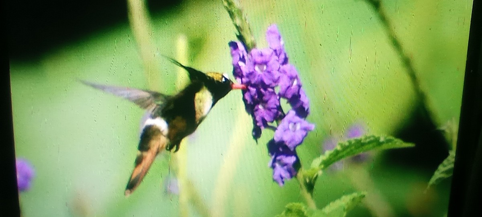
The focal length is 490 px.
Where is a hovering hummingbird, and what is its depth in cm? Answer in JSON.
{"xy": [171, 115], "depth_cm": 20.0}
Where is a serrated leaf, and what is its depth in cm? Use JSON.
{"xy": [357, 149], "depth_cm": 20.5}
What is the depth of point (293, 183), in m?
0.206
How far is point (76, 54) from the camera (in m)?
0.197
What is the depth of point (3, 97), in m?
0.202
